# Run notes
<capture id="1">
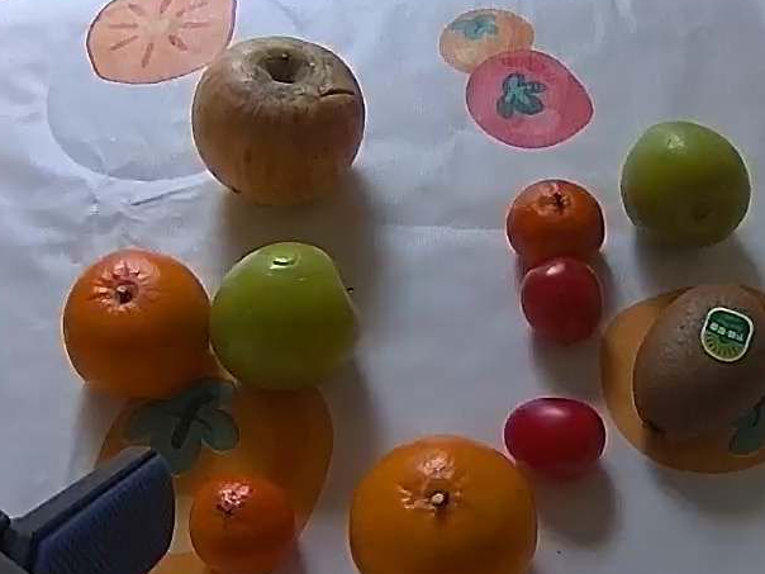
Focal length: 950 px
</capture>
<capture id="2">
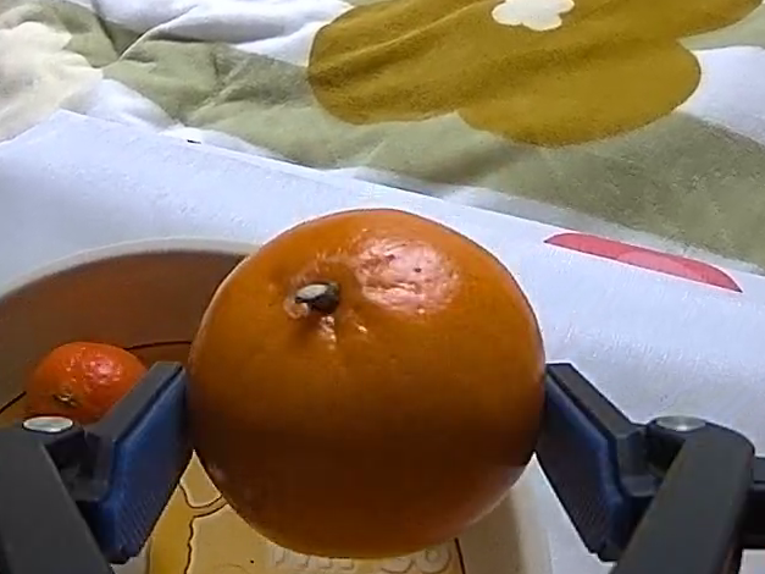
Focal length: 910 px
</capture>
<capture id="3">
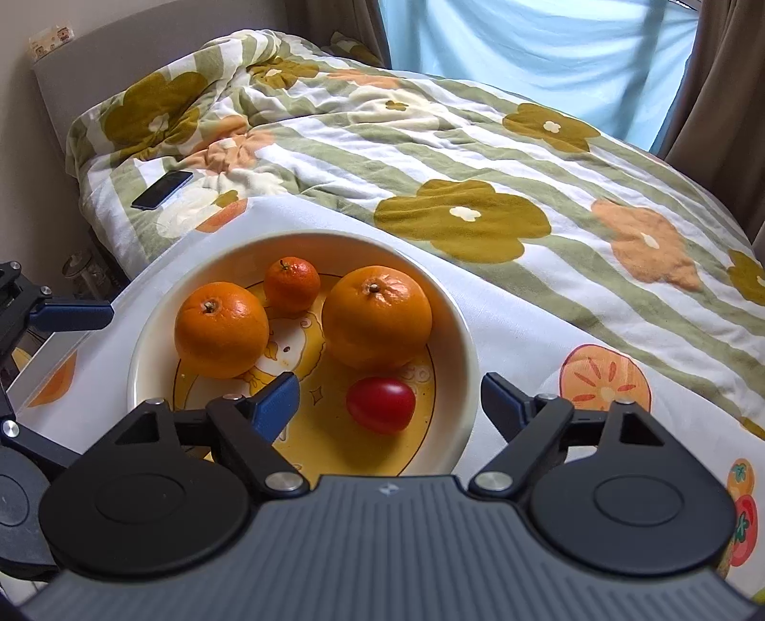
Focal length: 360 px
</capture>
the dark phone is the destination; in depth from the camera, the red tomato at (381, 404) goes farther
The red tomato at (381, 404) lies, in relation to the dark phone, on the right side of it in the image.
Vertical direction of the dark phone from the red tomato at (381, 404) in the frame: up
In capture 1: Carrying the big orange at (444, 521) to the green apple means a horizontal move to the left in the frame.
